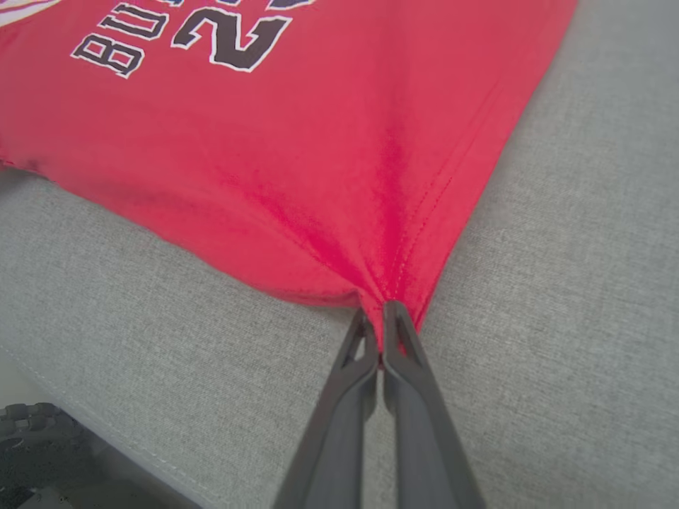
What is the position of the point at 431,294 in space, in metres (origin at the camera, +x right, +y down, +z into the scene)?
(0.035, 0.015, 0.131)

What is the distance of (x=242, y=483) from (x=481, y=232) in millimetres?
135

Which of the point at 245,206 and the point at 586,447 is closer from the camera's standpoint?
the point at 586,447

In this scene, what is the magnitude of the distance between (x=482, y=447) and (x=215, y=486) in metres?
0.10

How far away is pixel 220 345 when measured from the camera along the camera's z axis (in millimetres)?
156

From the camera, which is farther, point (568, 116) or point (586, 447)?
point (568, 116)

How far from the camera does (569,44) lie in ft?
0.51

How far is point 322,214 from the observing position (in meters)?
0.14

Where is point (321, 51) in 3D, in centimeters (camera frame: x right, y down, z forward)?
(-0.9, -10.4, 17.8)

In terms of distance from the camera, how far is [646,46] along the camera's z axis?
0.489 feet

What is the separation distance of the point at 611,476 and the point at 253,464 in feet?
0.41

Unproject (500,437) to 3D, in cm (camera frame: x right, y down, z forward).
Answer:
(5.5, 6.4, 11.5)

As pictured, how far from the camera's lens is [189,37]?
20.8 cm

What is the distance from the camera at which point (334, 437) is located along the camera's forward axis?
62mm

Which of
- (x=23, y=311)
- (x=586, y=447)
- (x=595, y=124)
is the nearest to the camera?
(x=586, y=447)

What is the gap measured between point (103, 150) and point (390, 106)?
145 millimetres

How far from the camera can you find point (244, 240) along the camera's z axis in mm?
153

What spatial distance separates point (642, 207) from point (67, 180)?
26.8 cm

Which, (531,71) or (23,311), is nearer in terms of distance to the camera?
(531,71)

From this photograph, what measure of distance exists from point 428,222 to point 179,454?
0.14 m

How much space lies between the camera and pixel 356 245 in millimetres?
136

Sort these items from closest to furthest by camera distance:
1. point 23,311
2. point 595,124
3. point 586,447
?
point 586,447 < point 595,124 < point 23,311

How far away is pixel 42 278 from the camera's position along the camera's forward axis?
0.20 metres
